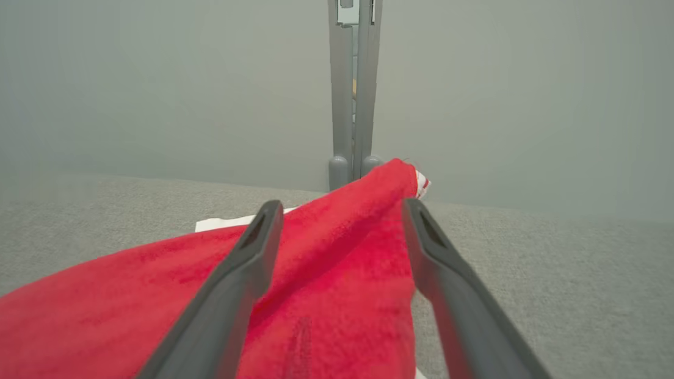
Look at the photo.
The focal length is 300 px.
The spot at (360, 24) lies at roughly 45 centimeters from the camera.
From the look of it, the spot at (575, 119) is 49 centimeters from the camera.
Measured in 3D, the distance from the spot at (575, 119) to the spot at (218, 159) is 65 centimeters.
The spot at (561, 136) is at a depth of 51 centimeters.
Seen from the camera, the spot at (35, 6) lies at a depth of 47 centimeters.
Measured from the camera, the spot at (240, 74) is 51 centimeters away.
In camera coordinates, the spot at (162, 108) has a depth of 56 centimeters.
